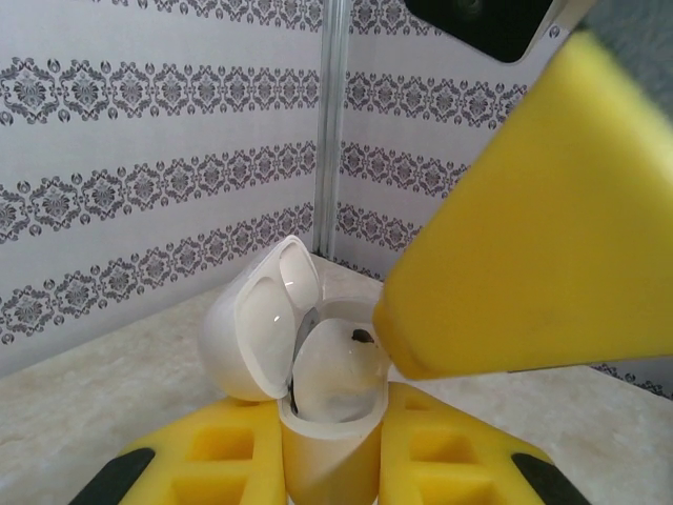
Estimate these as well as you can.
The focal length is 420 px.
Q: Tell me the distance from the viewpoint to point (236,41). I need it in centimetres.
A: 65.4 cm
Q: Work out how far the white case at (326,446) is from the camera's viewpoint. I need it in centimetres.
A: 6.9 cm
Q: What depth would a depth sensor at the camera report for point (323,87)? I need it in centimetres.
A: 82.9 cm
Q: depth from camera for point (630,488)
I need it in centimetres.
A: 42.9 cm
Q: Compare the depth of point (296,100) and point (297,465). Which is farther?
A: point (296,100)
